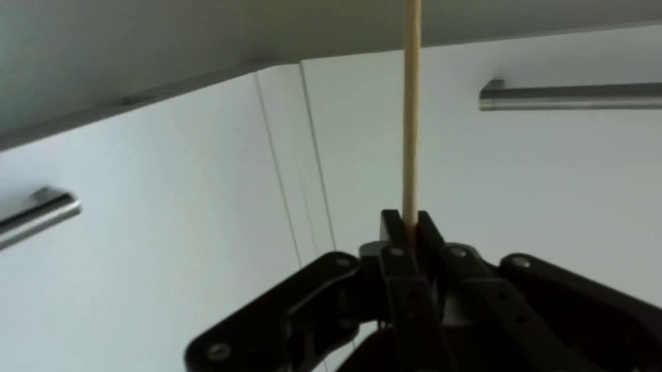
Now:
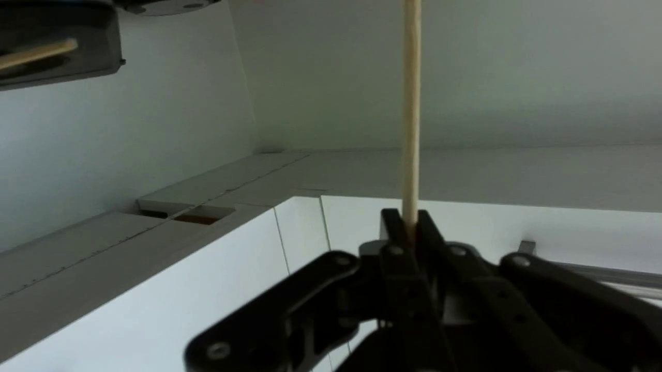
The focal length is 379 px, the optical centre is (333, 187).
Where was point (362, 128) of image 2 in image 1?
[351, 29]
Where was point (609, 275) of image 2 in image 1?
[567, 93]
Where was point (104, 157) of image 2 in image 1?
[90, 54]
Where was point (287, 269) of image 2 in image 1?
[271, 140]
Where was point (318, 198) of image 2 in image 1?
[299, 64]
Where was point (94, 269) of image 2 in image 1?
hidden
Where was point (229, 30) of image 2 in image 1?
out of view
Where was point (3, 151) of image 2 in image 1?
out of view
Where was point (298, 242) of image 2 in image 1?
[281, 115]
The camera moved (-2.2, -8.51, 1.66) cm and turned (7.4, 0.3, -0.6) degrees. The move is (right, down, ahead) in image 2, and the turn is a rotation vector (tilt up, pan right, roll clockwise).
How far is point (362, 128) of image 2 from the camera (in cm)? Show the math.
Match in image 1: (351, 29)
Lens distortion: small
With the camera's turn undone = (351, 29) rotated by (-7.4, -0.3, 0.6) degrees = (350, 84)
Parallax in y = 84 - 128 = -44 px
Pixels from centre = 84 - 187 = -103 px
Depth = (focal length · move down - pixels from centre · move ahead) / parallax = (379 · (-8.51) - (-103) · 1.66) / (-44) = (-3225.29 - (-170.98)) / (-44) = -3054.31 / (-44) = 69.4 cm
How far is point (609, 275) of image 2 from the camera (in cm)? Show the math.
Match in image 1: (567, 93)
Lens distortion: small
With the camera's turn undone = (567, 93) rotated by (-7.4, -0.3, 0.6) degrees = (560, 146)
Parallax in y = 146 - 275 = -129 px
Pixels from centre = 146 - 187 = -41 px
Depth = (focal length · move down - pixels from centre · move ahead) / parallax = (379 · (-8.51) - (-41) · 1.66) / (-129) = (-3225.29 - (-68.06)) / (-129) = -3157.23 / (-129) = 24.5 cm
